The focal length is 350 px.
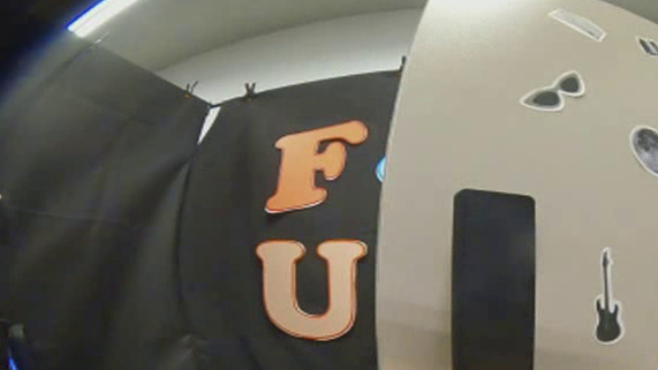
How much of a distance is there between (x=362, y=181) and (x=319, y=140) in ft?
0.68

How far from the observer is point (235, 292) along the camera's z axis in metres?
1.03

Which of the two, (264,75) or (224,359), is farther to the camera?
(264,75)

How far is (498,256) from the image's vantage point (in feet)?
0.39

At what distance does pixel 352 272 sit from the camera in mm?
895

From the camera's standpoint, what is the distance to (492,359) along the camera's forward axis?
102 mm

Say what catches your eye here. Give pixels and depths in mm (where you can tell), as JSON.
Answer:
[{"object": "black upright handle", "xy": [493, 324], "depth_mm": 108}, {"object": "door", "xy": [581, 244]}]

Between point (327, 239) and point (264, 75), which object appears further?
point (264, 75)

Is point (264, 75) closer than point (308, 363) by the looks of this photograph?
No

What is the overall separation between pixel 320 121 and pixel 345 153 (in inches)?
6.28

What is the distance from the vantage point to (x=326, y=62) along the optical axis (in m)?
1.21

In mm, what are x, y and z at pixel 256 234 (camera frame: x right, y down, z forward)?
(-228, 148, 1035)

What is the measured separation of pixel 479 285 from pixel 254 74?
146.8 centimetres

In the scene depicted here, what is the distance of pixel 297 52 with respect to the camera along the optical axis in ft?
4.33

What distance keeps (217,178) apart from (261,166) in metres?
0.20

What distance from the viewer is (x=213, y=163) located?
120.6cm

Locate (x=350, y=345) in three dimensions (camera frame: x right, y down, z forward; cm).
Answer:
(3.7, 47.7, 85.1)

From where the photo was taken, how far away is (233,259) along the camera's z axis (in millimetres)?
1056
